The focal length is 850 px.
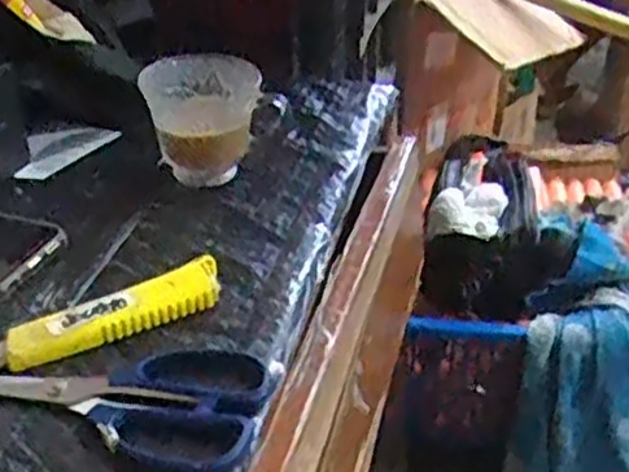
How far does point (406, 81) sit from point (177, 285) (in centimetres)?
90.9

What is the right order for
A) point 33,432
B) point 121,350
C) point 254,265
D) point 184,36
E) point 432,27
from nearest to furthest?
point 33,432
point 121,350
point 254,265
point 184,36
point 432,27

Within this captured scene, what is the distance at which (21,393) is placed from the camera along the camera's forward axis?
1.447 ft

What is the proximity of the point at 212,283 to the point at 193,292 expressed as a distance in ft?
0.041

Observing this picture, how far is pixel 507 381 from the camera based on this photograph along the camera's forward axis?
979 millimetres

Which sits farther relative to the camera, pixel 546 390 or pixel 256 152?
pixel 546 390

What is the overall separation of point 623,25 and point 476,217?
63.0 cm

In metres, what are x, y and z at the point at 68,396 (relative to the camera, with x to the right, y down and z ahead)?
(-0.127, 0.082, 0.438)

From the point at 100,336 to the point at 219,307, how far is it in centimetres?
7.4

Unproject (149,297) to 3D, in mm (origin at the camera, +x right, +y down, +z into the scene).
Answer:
(-95, 36, 492)

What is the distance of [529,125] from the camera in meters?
2.278

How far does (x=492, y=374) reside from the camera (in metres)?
0.984

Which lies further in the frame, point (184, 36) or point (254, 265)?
point (184, 36)

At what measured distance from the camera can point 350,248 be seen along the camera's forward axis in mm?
623

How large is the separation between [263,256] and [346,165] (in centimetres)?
14.0

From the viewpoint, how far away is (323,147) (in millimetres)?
691

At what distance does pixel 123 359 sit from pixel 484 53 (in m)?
0.952

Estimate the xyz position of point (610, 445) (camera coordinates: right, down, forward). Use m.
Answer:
(0.323, 0.229, 0.936)

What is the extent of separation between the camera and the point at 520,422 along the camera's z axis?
97.1cm

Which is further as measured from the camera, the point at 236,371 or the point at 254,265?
the point at 254,265

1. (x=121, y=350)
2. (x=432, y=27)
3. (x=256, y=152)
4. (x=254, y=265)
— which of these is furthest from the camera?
(x=432, y=27)

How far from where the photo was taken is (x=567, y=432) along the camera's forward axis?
0.950m

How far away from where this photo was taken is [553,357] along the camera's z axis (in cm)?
92.6
